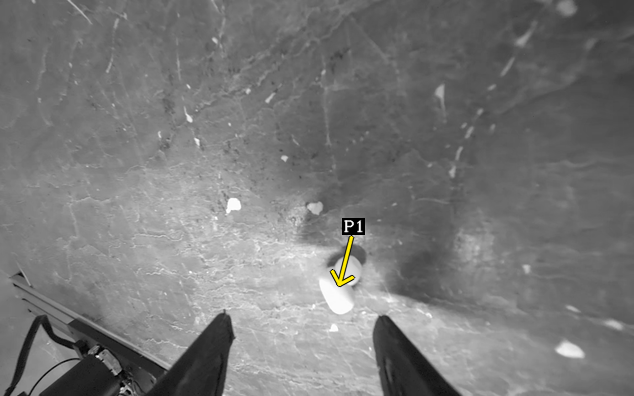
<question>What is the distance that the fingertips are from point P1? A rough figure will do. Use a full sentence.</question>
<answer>Point P1 lies roughly 27 millimetres from the fingertips.</answer>
